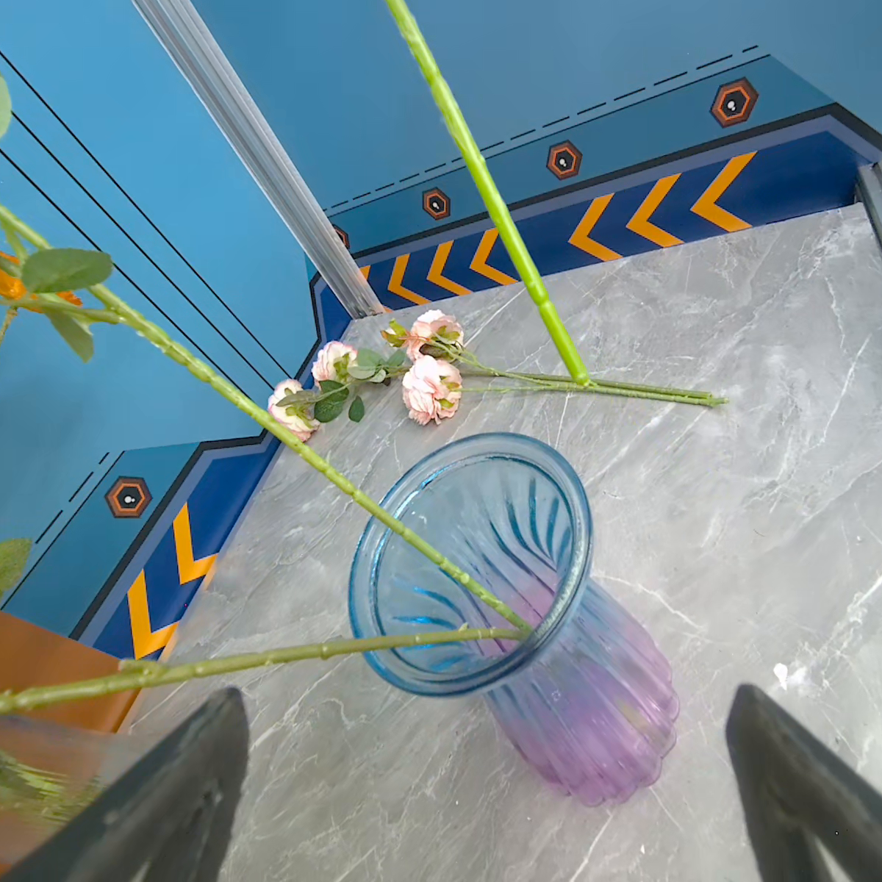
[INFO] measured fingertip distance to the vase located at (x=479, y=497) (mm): 131
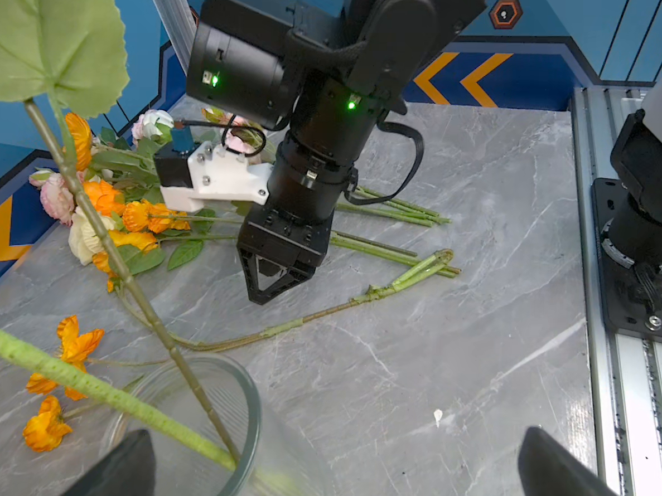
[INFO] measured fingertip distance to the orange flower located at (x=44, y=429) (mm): 389
